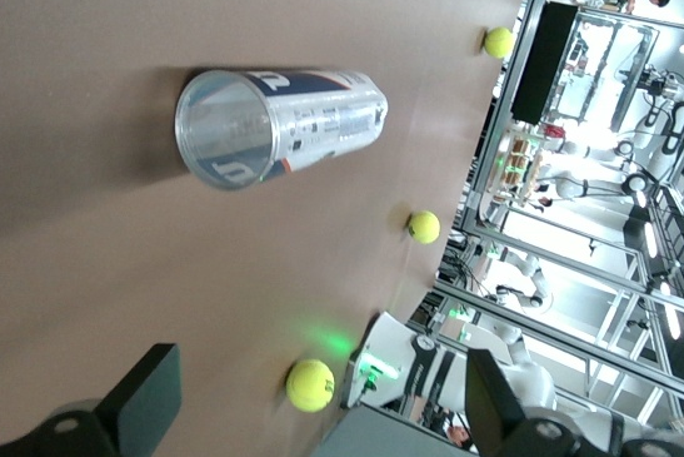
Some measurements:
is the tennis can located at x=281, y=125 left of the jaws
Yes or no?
yes

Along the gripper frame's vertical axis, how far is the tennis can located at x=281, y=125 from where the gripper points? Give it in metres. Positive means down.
-0.091

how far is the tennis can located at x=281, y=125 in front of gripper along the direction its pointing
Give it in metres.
0.153

